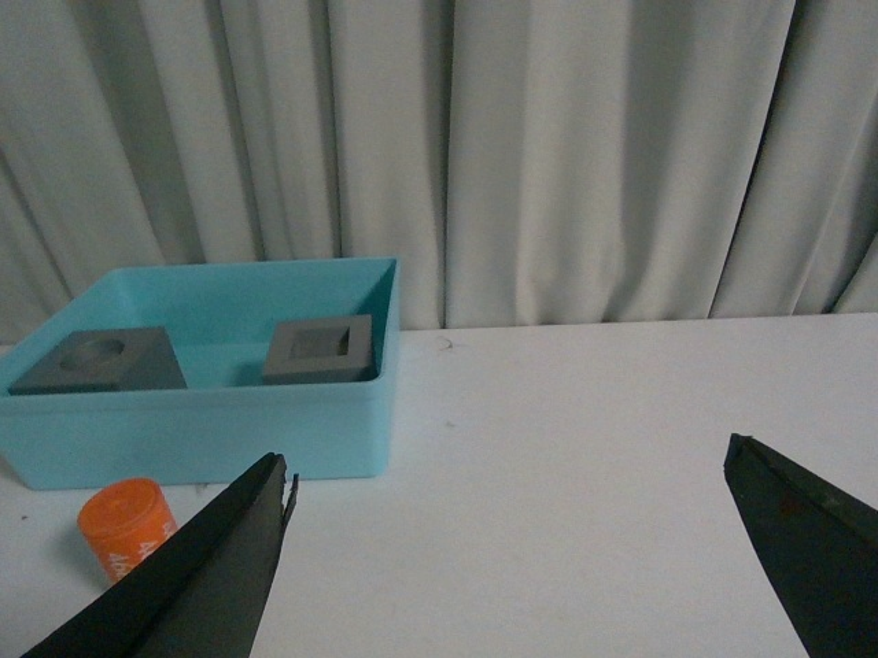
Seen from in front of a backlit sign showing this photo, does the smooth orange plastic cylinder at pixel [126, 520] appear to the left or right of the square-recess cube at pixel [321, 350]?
left

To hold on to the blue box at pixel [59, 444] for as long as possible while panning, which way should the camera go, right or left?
left

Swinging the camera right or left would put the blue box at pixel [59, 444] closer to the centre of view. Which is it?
left

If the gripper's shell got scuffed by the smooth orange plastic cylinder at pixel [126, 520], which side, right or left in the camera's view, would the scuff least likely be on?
right

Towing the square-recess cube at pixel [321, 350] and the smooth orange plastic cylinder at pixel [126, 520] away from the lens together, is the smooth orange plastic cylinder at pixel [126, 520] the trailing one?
yes

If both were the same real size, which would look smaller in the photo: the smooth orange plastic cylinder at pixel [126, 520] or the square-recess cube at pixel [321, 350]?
the square-recess cube

